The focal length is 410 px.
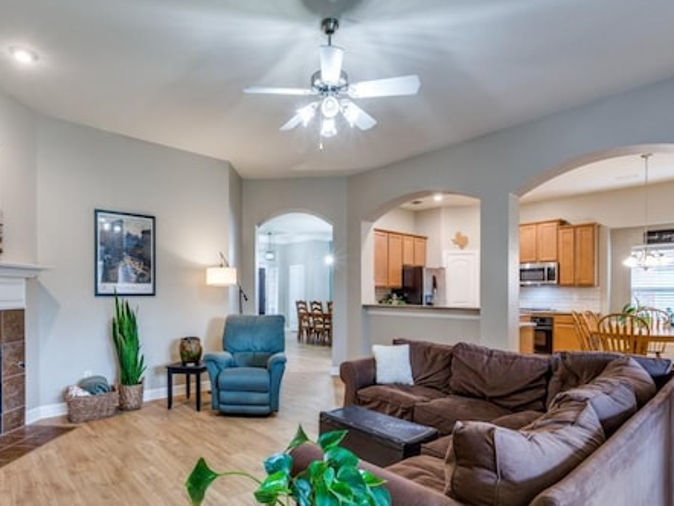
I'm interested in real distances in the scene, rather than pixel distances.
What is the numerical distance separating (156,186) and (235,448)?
3.17 m

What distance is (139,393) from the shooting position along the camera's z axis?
402cm

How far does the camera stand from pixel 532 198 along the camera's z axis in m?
7.79

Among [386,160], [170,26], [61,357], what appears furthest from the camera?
[386,160]

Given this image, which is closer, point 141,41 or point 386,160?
point 141,41

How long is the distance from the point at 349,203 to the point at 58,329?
13.7 feet

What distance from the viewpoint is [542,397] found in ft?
9.54

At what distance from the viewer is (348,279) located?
20.2 ft

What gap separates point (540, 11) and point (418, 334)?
3.57 metres

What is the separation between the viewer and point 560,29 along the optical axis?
3.10 meters

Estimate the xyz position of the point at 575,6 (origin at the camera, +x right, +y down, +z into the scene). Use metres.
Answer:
(1.41, -1.46, 2.87)

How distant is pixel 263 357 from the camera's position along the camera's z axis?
4407 mm

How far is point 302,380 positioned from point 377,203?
2.72m

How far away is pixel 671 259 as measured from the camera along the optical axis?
22.6 feet

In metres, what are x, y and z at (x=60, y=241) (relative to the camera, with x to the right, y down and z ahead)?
(-2.85, -0.11, 3.92)

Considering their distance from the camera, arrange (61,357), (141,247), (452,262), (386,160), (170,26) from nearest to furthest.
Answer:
(170,26) → (61,357) → (141,247) → (386,160) → (452,262)

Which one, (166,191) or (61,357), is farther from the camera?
(166,191)

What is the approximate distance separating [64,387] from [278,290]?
29.9ft

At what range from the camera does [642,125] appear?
3974 mm

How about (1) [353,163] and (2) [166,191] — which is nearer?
(2) [166,191]

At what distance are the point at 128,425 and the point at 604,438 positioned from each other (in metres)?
3.63

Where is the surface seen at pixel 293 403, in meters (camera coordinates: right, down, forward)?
(-0.52, 1.74, 4.50)

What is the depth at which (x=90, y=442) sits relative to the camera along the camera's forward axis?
10.00ft
